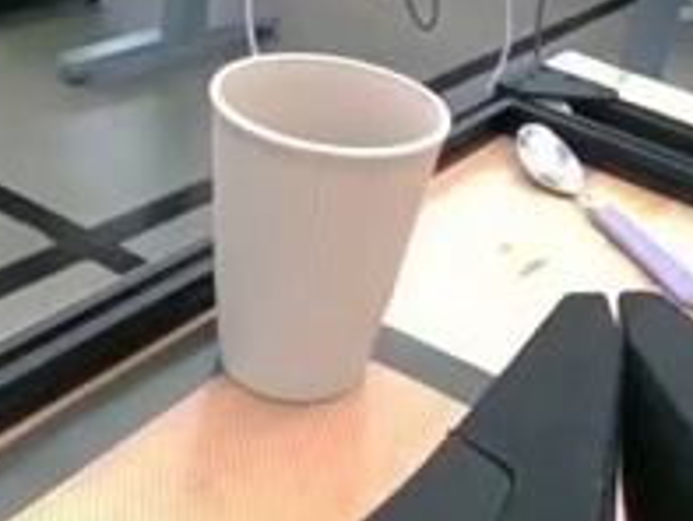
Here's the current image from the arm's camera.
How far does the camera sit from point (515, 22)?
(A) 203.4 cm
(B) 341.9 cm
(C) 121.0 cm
(B) 341.9 cm
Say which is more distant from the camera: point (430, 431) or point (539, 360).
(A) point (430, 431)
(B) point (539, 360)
(A) point (430, 431)
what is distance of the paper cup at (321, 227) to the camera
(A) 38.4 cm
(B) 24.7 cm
(A) 38.4 cm
